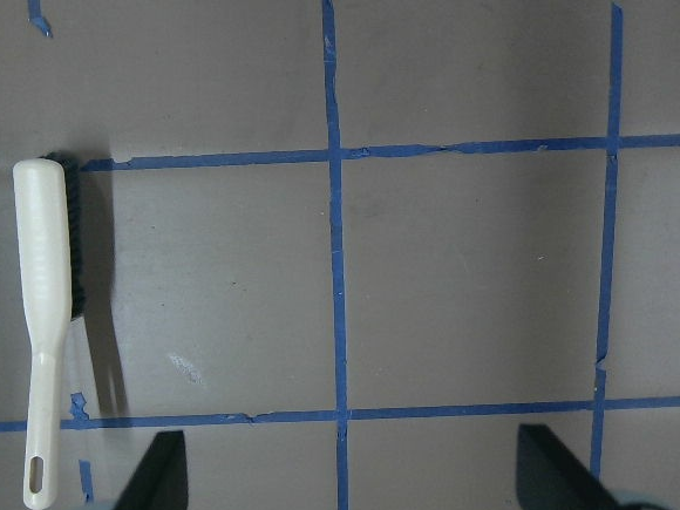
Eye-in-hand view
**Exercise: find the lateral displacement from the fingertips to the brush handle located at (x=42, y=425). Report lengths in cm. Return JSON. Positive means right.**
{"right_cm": -22.0}

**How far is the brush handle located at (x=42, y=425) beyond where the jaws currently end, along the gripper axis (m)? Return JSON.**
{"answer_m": 0.255}

